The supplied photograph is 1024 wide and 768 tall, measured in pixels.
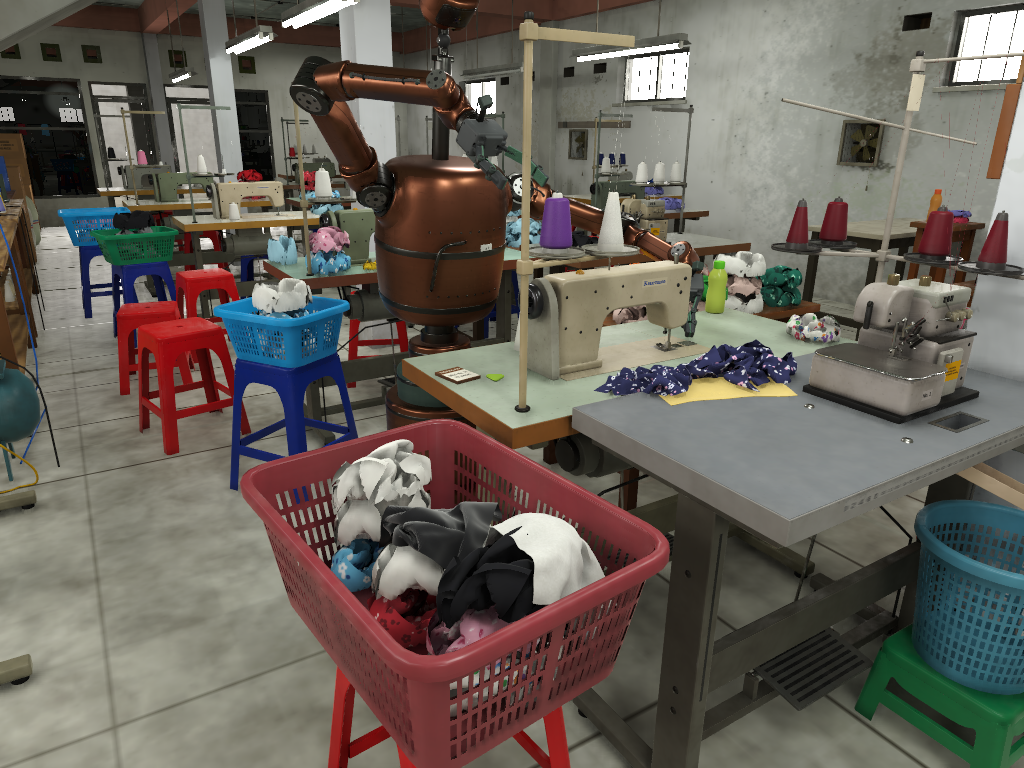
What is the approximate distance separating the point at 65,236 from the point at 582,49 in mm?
7451

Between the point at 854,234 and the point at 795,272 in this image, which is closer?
the point at 795,272

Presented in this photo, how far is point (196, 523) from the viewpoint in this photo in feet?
8.158

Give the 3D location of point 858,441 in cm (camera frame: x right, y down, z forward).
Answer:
(63.3, 10.5, 128.7)

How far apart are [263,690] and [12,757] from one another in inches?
20.65

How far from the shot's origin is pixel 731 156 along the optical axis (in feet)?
22.018

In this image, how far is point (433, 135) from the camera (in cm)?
210.6

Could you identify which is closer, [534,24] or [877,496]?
[877,496]

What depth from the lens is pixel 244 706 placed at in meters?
1.693

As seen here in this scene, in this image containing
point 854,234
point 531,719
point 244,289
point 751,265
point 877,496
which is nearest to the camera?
point 531,719

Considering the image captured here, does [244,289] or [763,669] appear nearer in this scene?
[763,669]

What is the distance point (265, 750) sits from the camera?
1.573 metres

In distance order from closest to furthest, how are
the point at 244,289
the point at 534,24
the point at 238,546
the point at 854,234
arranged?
the point at 534,24, the point at 238,546, the point at 854,234, the point at 244,289

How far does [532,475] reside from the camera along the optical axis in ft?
4.175

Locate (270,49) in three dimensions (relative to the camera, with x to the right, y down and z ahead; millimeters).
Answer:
(-3799, -5262, 11078)

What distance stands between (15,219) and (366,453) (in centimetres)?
435.7

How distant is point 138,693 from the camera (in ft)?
5.672

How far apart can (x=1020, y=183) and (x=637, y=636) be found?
143.6 cm

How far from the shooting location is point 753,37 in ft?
20.644

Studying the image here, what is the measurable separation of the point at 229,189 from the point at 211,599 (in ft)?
11.379

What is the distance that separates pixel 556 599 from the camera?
991 millimetres

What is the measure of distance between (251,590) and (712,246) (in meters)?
2.856

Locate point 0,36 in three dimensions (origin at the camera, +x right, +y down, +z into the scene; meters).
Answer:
(-4.971, -3.377, 6.844)
